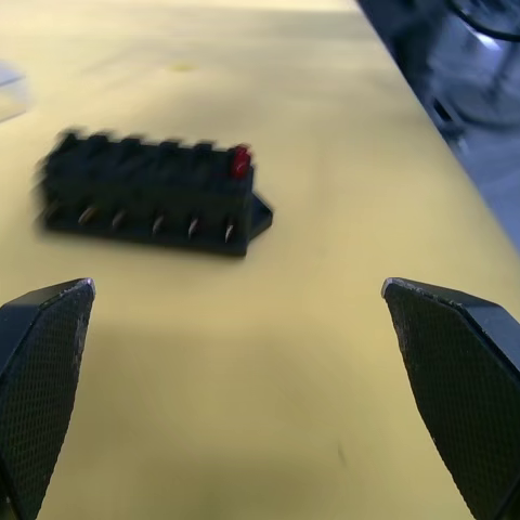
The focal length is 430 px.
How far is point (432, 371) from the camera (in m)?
0.082
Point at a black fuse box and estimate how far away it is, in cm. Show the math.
Pixel: (164, 194)
Edge pixels: (40, 181), (264, 203)
Size in pixels = √((264 - 40)² + (203 - 181)²) = 225 px
Real size ≈ 9.4 cm
Distance = focal length × real size / size in pixels = 430 × 9.4 / 225 = 18.0 cm
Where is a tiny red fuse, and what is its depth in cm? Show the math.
Pixel: (241, 159)
Edge pixels: (238, 177), (245, 146)
Size in pixels = √((245 - 238)² + (177 - 146)²) = 32 px
Real size ≈ 1.3 cm
Distance = focal length × real size / size in pixels = 430 × 1.3 / 32 = 17.5 cm
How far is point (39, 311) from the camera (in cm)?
7.4
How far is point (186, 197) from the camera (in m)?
0.166
